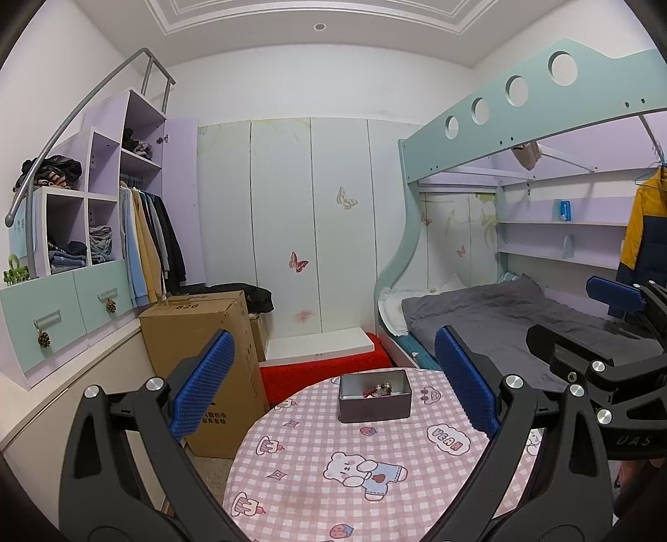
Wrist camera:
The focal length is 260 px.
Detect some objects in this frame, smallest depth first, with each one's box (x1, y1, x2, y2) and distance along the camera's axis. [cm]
gray rectangular box: [338, 369, 412, 423]; 43.3 cm
large cardboard box: [140, 292, 269, 459]; 84.2 cm
gray blanket: [402, 277, 662, 391]; 118.7 cm
large cardboard box: [249, 314, 268, 363]; 129.5 cm
black jacket: [190, 283, 274, 313]; 134.2 cm
white flat box: [260, 327, 375, 366]; 147.5 cm
white pillow: [378, 274, 466, 336]; 160.6 cm

